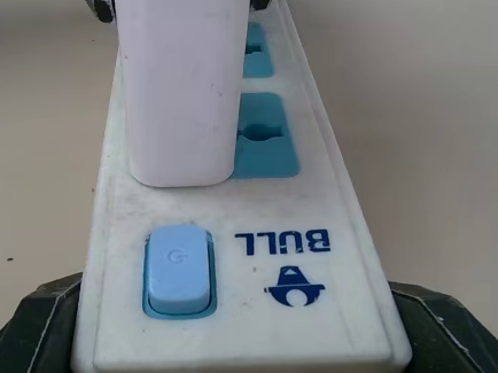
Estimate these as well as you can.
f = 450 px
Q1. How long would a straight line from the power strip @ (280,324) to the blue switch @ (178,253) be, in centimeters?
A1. 2.2 centimeters

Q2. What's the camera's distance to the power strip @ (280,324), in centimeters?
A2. 7.4 centimeters.

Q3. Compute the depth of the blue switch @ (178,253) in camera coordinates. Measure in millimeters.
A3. Roughly 82 millimeters from the viewpoint.

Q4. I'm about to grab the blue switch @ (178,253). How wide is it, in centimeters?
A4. I'd put it at 1.1 centimeters.

